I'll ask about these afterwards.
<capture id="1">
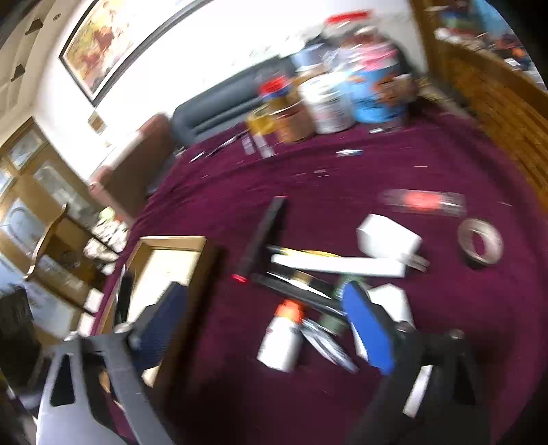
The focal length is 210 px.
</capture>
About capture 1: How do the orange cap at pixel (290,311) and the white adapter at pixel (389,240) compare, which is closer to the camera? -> the white adapter
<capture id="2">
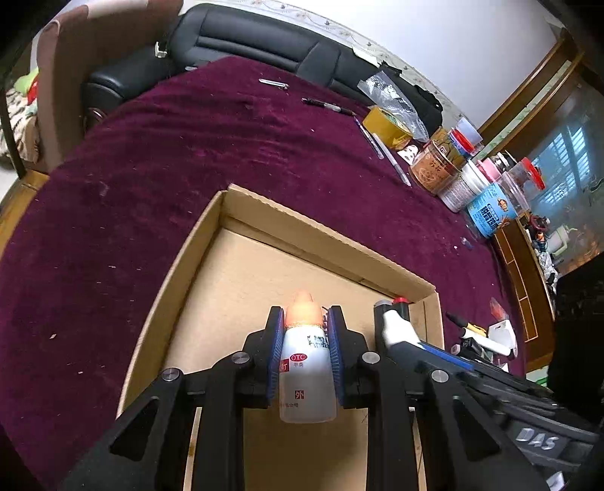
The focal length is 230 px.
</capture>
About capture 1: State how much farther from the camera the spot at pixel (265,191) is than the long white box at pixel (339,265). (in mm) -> 165mm
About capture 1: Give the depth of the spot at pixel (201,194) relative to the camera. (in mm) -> 455mm
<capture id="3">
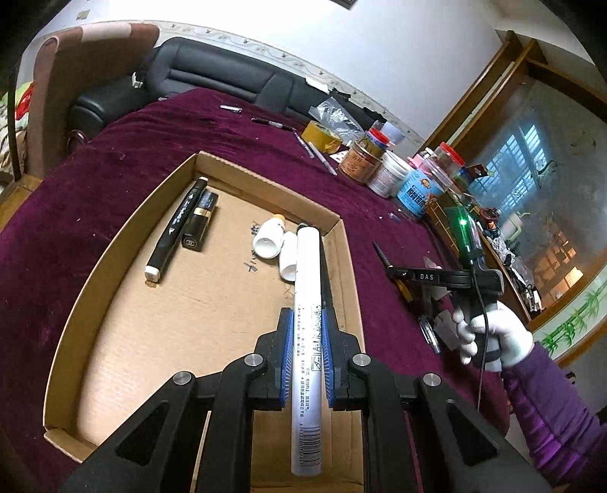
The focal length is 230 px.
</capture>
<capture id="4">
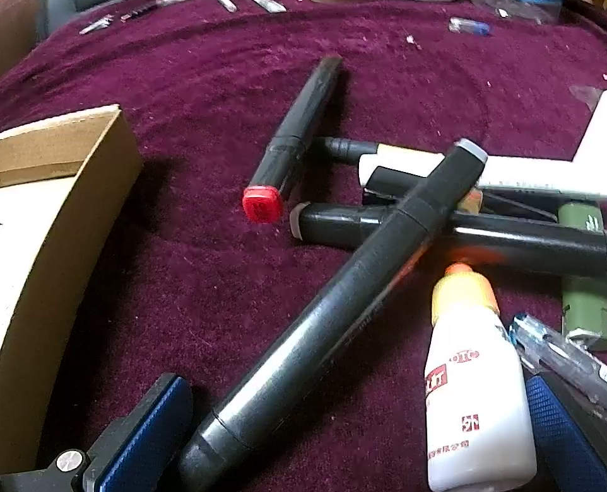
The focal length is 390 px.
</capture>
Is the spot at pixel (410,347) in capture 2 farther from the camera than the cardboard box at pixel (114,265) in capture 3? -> nope
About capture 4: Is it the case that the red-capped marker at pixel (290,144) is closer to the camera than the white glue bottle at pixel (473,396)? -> nope
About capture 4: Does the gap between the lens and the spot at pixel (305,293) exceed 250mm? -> nope
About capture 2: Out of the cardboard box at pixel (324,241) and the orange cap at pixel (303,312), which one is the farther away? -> the cardboard box
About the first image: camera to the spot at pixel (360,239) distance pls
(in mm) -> 223mm
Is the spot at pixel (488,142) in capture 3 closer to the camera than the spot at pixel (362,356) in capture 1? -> nope
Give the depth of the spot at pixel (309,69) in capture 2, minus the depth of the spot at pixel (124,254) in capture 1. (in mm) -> 479mm
